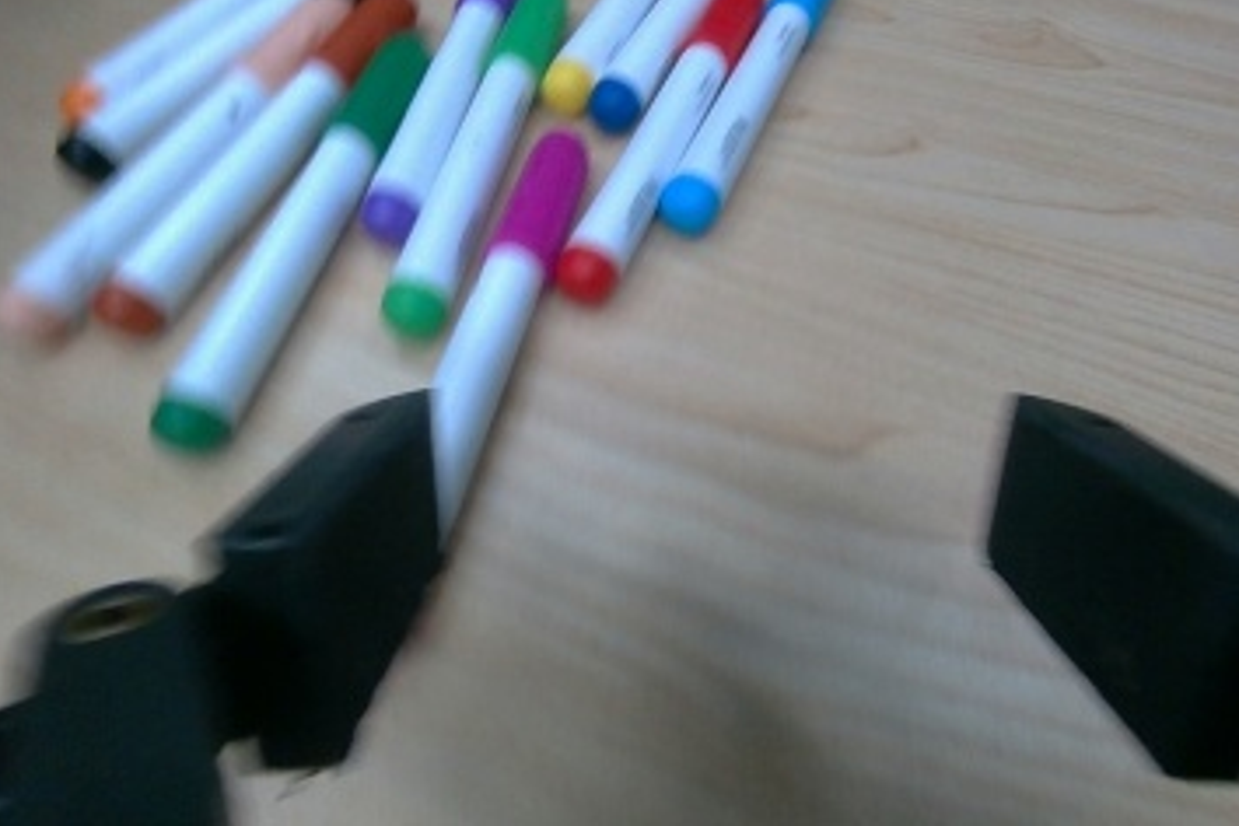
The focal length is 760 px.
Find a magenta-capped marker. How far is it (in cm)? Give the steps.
Location: (533, 225)
Edges: (515, 185), (576, 212)
Span in pixels = √((576 - 515)² + (212 - 185)²) = 67 px
True span ≈ 1.6 cm
Distance from the camera = focal length × true span / span in pixels = 760 × 1.6 / 67 = 18.1 cm
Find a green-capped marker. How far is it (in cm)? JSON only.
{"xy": [215, 379], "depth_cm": 15.6}
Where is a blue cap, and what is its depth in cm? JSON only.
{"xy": [687, 197], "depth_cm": 19.0}
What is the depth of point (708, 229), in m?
0.199
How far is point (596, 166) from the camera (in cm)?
21.1
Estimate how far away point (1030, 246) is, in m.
0.201
